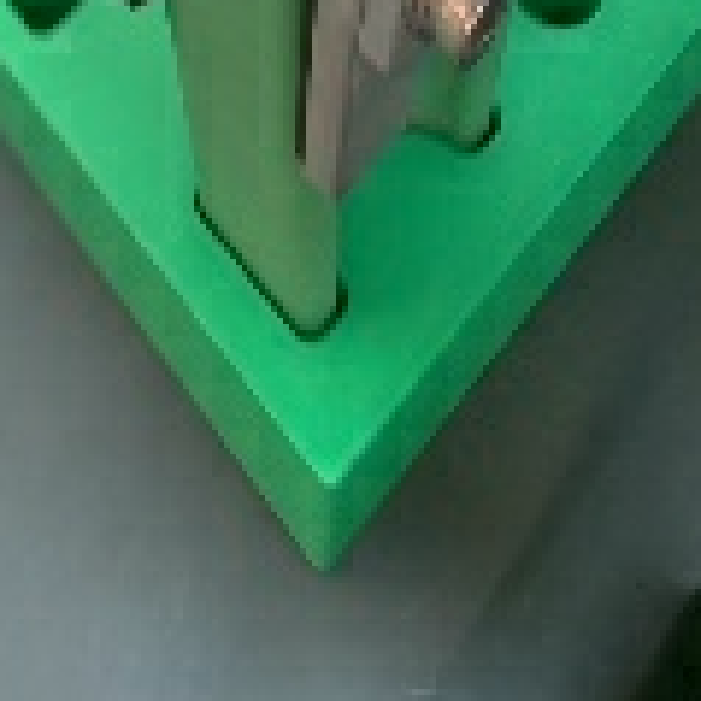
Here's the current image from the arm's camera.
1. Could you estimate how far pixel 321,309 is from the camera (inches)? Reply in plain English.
Along the camera's viewing axis, pixel 321,309 is 7.2 inches out.
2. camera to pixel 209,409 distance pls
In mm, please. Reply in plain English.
From where the picture was taken, pixel 209,409 is about 224 millimeters away.
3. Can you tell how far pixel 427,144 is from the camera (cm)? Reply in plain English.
In this image, the depth of pixel 427,144 is roughly 20.6 centimeters.
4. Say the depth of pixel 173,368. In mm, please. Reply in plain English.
Pixel 173,368 lies at roughly 231 millimeters from the camera.
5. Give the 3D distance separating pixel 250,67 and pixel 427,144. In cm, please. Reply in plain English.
Going straight from pixel 250,67 to pixel 427,144 covers 7.7 centimeters.
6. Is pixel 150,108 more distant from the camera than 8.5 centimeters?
Yes.
